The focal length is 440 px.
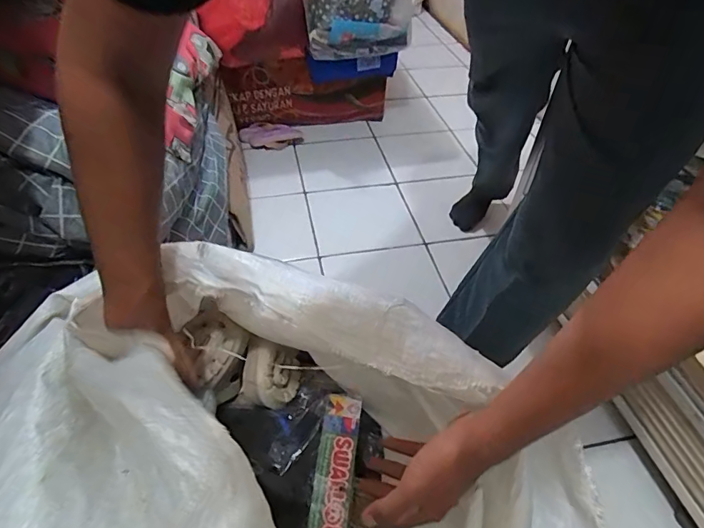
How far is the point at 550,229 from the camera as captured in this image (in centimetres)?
56.6

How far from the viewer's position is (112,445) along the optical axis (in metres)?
0.467

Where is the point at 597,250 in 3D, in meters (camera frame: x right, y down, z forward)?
(0.298, -0.017, 0.538)

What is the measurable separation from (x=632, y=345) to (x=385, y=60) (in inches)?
58.48

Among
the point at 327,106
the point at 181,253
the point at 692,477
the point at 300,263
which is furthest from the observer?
the point at 327,106

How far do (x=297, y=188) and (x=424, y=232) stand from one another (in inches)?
17.57

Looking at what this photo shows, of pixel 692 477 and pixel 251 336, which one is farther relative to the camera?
pixel 692 477

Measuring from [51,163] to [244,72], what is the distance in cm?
104.3

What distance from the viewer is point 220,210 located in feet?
3.287

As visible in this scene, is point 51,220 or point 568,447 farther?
point 51,220

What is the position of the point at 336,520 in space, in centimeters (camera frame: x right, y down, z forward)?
(-1.8, 29.8, 51.6)

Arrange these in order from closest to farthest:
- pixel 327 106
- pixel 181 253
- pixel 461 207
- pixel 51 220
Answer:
1. pixel 181 253
2. pixel 51 220
3. pixel 461 207
4. pixel 327 106

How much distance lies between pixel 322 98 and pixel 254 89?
0.260 m

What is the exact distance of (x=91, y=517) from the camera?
378 millimetres

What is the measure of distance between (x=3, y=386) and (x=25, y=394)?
0.151 feet

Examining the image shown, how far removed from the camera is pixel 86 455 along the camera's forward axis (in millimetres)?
426

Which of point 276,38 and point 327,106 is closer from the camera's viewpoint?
point 276,38

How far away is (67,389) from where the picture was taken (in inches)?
17.77

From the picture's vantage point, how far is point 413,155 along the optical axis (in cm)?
173.0

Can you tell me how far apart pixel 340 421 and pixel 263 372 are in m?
0.125

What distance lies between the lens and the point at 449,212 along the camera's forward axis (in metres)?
1.381

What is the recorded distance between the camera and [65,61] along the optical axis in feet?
1.147

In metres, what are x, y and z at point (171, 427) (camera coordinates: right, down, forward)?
(-0.134, 0.121, 0.328)
